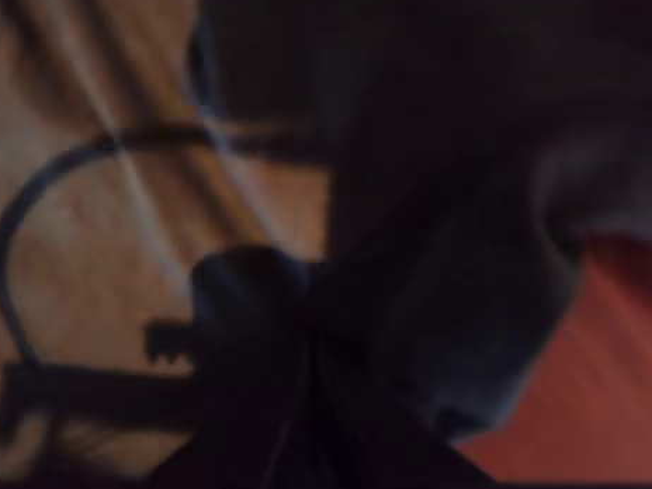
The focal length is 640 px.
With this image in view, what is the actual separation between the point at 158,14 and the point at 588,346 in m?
0.111

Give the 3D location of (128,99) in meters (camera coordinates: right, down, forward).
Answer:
(-0.043, -0.032, 0.138)

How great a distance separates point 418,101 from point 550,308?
4.6 centimetres

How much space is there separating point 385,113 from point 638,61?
1.82 inches

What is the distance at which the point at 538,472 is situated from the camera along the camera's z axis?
124 mm

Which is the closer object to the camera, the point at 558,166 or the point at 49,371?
the point at 558,166

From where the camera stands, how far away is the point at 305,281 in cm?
13.1

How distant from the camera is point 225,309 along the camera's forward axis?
0.135 metres

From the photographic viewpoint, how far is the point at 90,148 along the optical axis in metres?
0.140

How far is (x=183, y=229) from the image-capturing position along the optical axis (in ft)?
0.447

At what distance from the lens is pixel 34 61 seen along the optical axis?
0.468 ft

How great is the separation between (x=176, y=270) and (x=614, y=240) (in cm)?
8.7

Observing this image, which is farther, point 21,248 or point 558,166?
point 21,248

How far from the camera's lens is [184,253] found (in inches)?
5.36

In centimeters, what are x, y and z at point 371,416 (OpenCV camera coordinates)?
(0.7, 2.5, 9.6)

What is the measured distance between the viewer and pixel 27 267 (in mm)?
144

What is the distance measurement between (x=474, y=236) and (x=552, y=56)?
0.037 metres

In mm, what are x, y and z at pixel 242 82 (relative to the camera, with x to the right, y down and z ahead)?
(-18, -35, 134)

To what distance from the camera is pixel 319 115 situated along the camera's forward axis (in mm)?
131

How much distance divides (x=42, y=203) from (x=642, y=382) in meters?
0.128
